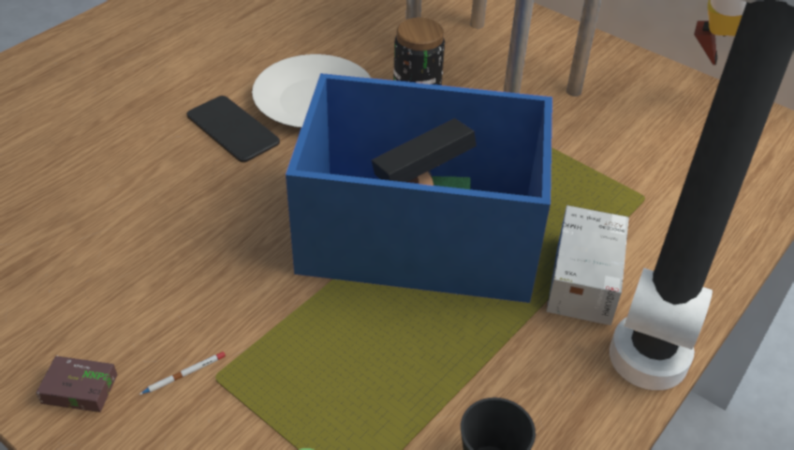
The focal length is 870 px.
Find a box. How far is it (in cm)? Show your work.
Position in the image: (589, 265)
Opposite edges: (581, 318), (599, 212)
Size in the image = √((599 - 581)² + (318 - 212)²) = 108 px
Real size ≈ 14.1 cm
Depth = focal length × real size / size in the image = 870 × 14.1 / 108 = 113.6 cm
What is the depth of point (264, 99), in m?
1.34
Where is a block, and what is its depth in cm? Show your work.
Position in the image: (424, 152)
Opposite edges: (416, 138), (432, 168)
Size in the image = √((432 - 416)² + (168 - 138)²) = 34 px
Real size ≈ 4.5 cm
Depth = focal length × real size / size in the image = 870 × 4.5 / 34 = 115.1 cm
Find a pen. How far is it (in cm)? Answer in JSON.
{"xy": [183, 372], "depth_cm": 99.5}
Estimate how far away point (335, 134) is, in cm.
118.7
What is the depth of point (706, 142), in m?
0.86
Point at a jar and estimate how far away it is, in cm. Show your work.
Position in the image: (419, 52)
Opposite edges: (394, 50), (443, 52)
Size in the image = √((443 - 394)² + (52 - 50)²) = 49 px
Real size ≈ 7.3 cm
Depth = focal length × real size / size in the image = 870 × 7.3 / 49 = 129.6 cm
